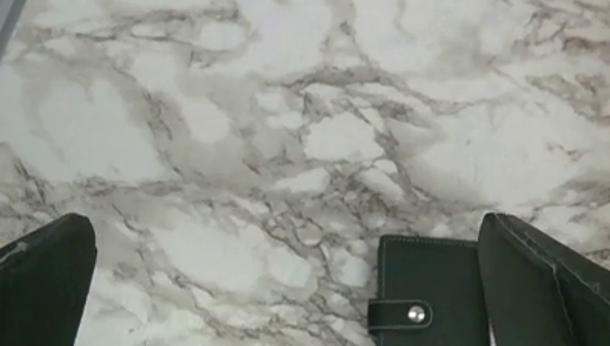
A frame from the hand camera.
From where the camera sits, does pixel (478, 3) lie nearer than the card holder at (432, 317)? No
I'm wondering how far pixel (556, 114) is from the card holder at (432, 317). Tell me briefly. Straight line: 19.3 centimeters.
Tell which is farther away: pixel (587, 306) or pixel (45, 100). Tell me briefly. Farther: pixel (45, 100)
